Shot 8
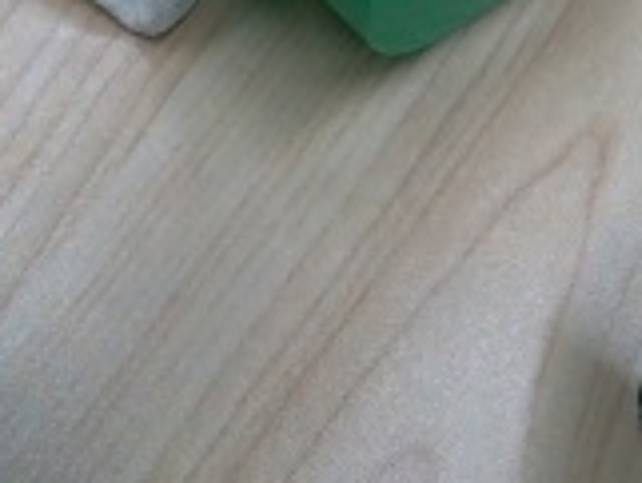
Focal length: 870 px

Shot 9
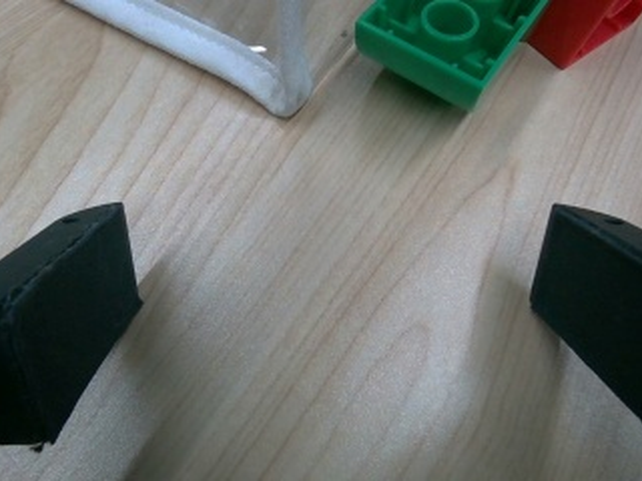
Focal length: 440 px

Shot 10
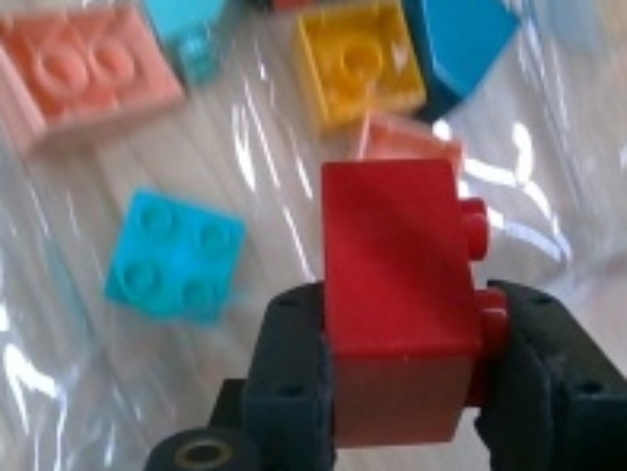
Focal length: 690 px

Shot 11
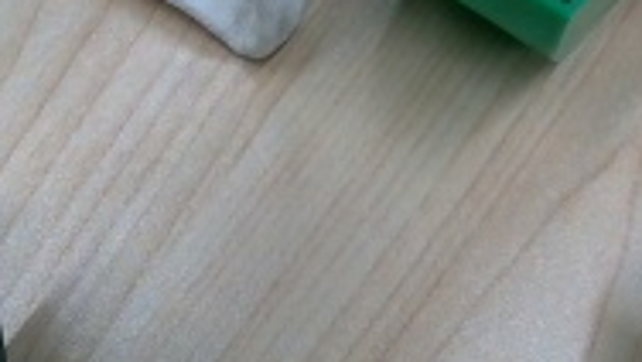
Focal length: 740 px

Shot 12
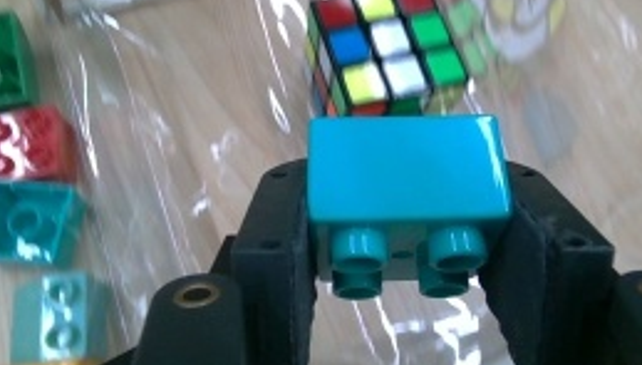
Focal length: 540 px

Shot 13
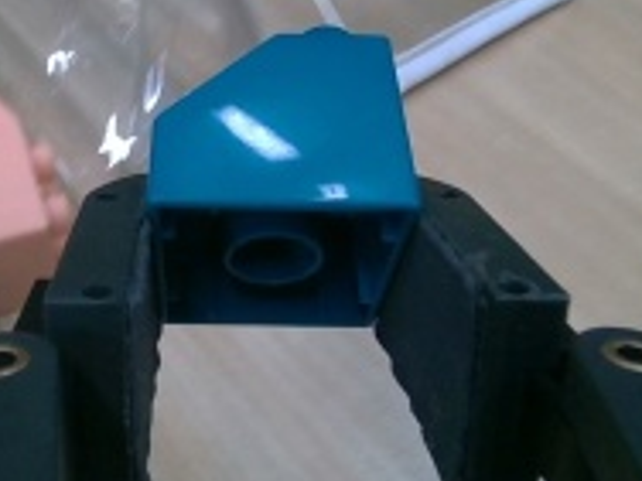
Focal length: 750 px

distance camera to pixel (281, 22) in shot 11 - 11.7 cm
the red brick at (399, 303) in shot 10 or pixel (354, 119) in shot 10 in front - the red brick at (399, 303) in shot 10
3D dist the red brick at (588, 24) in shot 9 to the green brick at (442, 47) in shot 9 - 4.5 cm
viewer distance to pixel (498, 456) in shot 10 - 8.8 cm
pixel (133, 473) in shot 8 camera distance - 9.0 cm
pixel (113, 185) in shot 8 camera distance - 10.4 cm
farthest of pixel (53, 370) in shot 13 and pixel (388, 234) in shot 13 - pixel (388, 234) in shot 13
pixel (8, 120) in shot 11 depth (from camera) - 11.0 cm
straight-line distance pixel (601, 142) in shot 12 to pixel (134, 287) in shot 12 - 24.8 cm
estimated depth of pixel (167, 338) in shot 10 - 20.9 cm
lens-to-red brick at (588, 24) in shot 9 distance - 11.1 cm
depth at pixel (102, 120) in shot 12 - 26.2 cm
